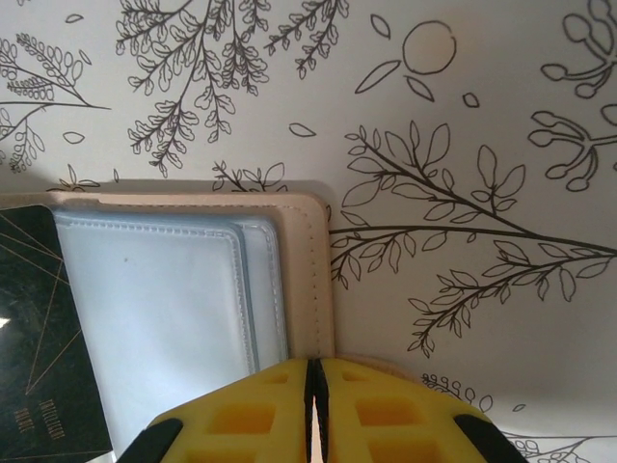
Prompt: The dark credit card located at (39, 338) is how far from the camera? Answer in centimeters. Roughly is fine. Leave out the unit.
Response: 11

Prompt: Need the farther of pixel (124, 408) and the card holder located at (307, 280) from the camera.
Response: pixel (124, 408)

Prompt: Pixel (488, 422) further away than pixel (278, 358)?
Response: No.

